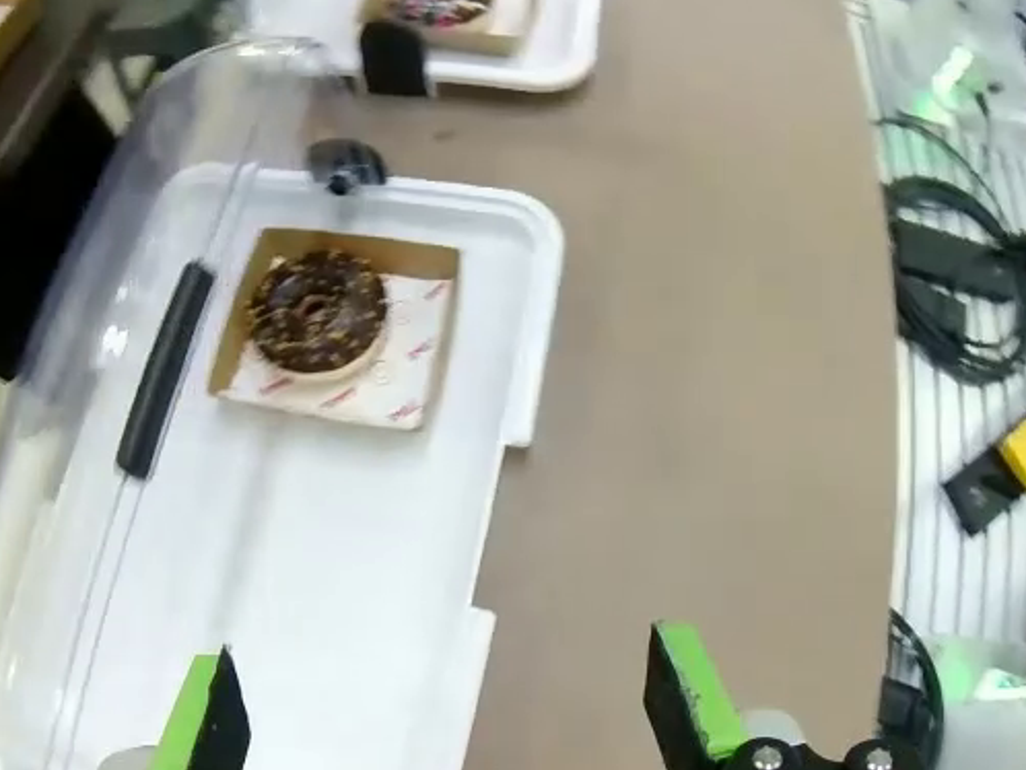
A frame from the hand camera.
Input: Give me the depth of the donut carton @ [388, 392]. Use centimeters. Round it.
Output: 47 cm
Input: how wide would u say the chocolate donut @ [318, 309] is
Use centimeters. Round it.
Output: 9 cm
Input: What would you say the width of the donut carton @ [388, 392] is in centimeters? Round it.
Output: 15 cm
